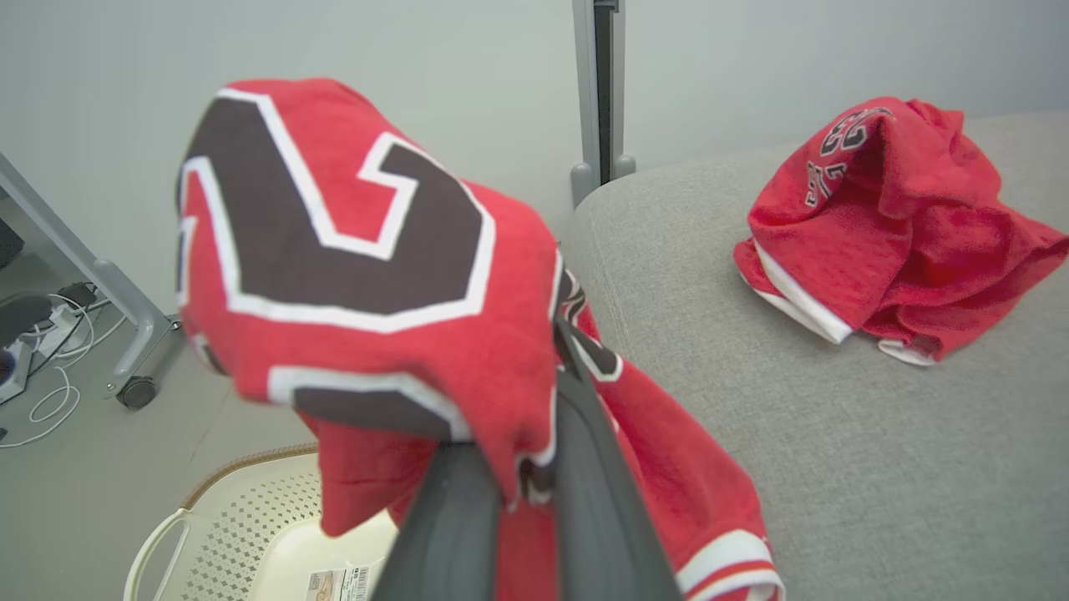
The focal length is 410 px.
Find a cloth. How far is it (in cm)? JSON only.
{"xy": [889, 253], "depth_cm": 20.6}
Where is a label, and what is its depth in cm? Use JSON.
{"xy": [347, 583], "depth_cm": 49.4}
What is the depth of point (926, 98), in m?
0.70
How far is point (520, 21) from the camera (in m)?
0.59
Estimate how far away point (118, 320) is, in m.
1.03
